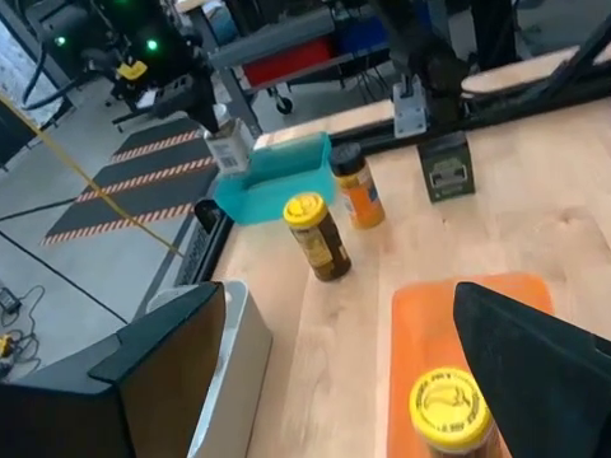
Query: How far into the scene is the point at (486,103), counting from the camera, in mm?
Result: Its depth is about 643 millimeters.
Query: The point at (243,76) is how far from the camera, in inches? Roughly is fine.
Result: Depth: 95 inches.
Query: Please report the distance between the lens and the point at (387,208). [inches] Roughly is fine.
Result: The depth is 23 inches.
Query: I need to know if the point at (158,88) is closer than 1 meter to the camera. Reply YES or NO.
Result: YES.
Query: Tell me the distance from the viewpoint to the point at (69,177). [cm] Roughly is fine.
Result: It's about 380 centimeters away.
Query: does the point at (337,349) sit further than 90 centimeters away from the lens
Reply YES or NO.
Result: NO.
